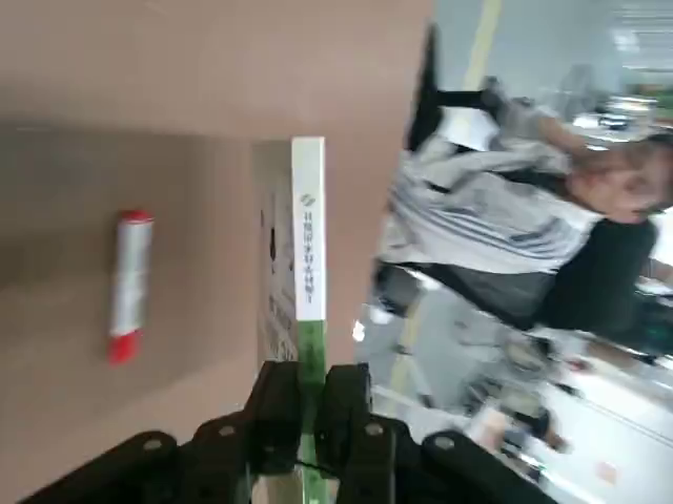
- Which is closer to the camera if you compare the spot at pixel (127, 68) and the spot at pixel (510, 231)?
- The spot at pixel (127, 68) is nearer the lens.
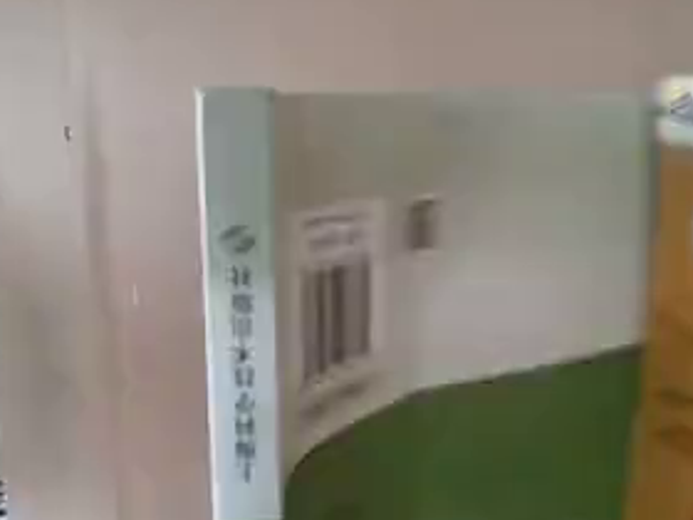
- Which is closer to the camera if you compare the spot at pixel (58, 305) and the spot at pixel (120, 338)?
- The spot at pixel (120, 338) is nearer the lens.
